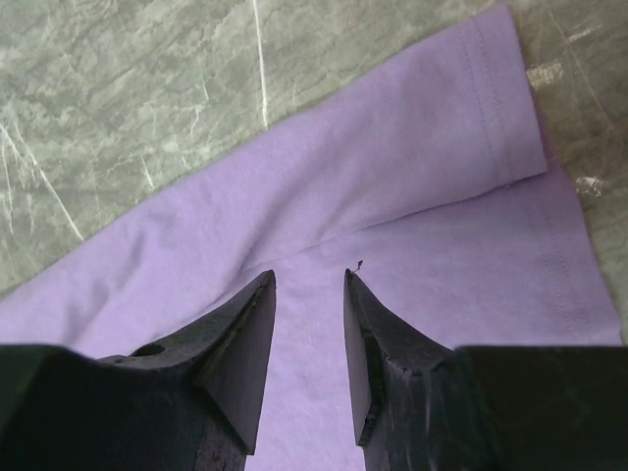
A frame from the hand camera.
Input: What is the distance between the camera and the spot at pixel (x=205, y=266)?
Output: It's about 8 in away.
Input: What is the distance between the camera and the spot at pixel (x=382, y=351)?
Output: It's about 3 in away.
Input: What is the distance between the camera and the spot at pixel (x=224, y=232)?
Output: It's about 8 in away.
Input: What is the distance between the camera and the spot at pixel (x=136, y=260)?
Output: It's about 9 in away.
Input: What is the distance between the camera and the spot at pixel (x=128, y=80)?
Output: It's about 8 in away.
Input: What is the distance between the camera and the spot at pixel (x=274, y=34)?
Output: It's about 7 in away.
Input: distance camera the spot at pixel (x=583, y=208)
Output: Estimated at 7 in.
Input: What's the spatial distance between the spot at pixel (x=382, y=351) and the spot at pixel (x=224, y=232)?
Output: Straight line: 6 in.
